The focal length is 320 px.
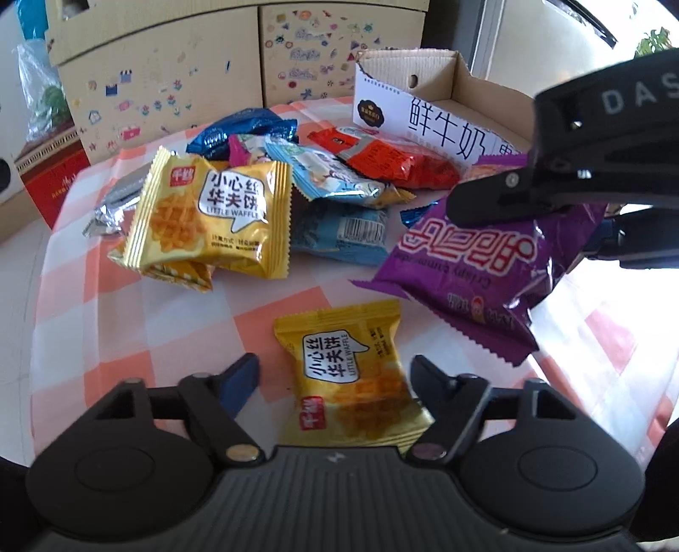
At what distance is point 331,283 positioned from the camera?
19.1 cm

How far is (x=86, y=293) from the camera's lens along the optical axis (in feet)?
0.581

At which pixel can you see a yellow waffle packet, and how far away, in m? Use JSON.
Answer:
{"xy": [352, 382], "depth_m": 0.139}

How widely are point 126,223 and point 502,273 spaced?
0.808ft

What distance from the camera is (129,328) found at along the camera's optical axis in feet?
0.540

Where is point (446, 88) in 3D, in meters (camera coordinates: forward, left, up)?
(0.363, -0.156, 0.275)

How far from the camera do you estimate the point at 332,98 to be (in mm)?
409

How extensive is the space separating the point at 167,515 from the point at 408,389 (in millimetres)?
117

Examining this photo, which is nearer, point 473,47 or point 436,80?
point 436,80

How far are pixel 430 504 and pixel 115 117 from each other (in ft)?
1.515

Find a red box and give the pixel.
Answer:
(51, 178)

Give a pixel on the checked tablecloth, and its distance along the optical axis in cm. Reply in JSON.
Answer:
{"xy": [178, 322], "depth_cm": 17.0}

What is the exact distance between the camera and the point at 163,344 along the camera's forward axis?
0.161 m

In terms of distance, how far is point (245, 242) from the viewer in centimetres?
15.1

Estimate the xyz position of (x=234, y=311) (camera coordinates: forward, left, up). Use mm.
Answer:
(176, 59, -15)

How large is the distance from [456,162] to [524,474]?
24.9 centimetres

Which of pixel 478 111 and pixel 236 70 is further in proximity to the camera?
pixel 478 111

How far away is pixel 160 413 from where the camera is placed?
0.267ft

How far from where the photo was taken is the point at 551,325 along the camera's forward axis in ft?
0.590
